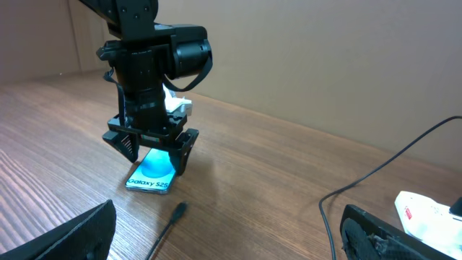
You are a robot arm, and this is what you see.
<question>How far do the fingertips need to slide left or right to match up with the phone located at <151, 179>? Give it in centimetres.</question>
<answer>left by 12.2</answer>
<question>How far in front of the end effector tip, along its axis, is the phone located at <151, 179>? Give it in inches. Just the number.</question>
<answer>9.0</answer>
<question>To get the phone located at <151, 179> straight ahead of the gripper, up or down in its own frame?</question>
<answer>down</answer>
